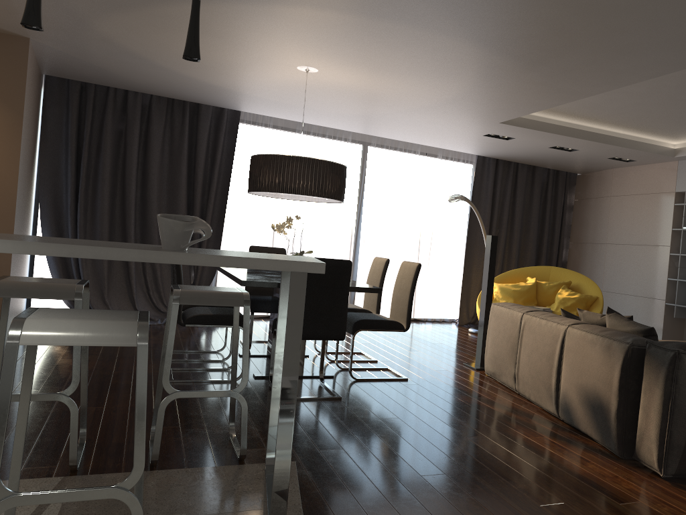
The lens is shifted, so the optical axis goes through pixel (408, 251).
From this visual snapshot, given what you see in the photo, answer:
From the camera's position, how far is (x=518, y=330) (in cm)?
467

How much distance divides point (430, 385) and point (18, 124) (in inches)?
155

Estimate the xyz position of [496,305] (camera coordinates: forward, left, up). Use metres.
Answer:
(5.21, -0.78, -0.48)

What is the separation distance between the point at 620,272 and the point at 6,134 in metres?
7.31

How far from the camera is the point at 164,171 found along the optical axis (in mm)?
6821

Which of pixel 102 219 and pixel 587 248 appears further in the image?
pixel 587 248

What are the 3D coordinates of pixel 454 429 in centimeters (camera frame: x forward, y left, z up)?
(362, -29, -109)

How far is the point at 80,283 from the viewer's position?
2605mm

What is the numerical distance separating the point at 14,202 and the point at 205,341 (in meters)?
2.00

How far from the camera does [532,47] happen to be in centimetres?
398

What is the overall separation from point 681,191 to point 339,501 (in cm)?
653

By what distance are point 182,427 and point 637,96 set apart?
4.76 meters

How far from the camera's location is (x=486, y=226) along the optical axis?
8766 millimetres

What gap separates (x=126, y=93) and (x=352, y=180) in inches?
116

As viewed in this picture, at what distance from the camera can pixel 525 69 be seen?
445 centimetres

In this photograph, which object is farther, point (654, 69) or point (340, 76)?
point (340, 76)

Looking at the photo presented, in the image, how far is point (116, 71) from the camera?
5.58 metres

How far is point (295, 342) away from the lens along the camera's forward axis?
2.19 meters

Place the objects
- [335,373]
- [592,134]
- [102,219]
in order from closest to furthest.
[335,373] < [102,219] < [592,134]

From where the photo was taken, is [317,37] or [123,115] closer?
[317,37]

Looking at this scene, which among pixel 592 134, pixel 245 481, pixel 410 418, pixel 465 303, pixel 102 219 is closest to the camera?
pixel 245 481

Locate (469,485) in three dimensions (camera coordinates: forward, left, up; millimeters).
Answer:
(2760, -290, -1096)

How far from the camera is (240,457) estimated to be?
9.15 feet
